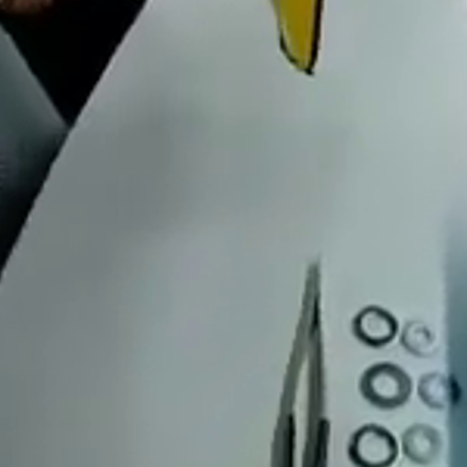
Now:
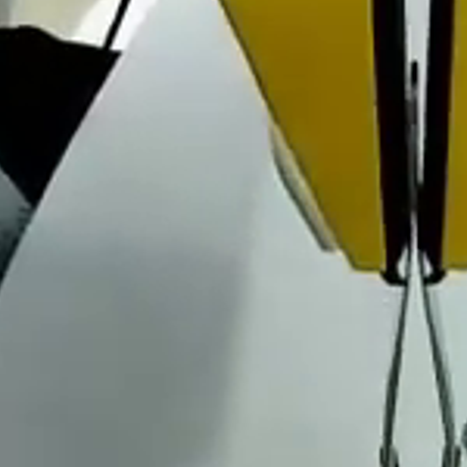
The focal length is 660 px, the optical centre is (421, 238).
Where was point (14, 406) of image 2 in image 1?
[49, 276]
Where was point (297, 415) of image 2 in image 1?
[244, 300]
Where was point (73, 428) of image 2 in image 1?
[91, 294]
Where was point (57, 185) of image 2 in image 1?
[87, 116]
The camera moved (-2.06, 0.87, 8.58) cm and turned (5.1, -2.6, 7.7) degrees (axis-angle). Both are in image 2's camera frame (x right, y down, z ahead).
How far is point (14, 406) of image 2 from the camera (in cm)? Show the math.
In image 1: (49, 276)
Lens distortion: too large to triangulate
Depth ≈ 16.2 cm
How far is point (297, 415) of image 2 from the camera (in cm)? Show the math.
In image 1: (244, 300)
Lens distortion: too large to triangulate
Depth ≈ 17.4 cm
